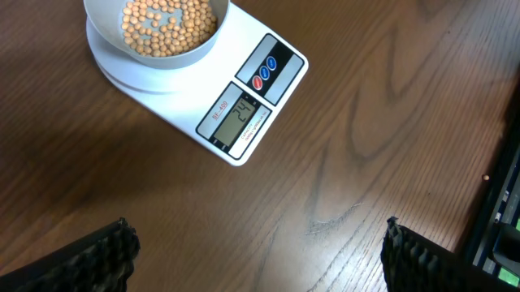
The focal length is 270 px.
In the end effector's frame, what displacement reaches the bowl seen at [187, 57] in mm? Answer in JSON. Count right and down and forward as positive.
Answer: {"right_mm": -63, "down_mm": -41, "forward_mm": 164}
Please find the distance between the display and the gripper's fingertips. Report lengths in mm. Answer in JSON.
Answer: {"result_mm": 201}
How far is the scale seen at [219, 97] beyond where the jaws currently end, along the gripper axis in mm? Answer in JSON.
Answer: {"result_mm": 201}
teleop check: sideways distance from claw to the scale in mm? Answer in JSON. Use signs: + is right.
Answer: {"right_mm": -44}
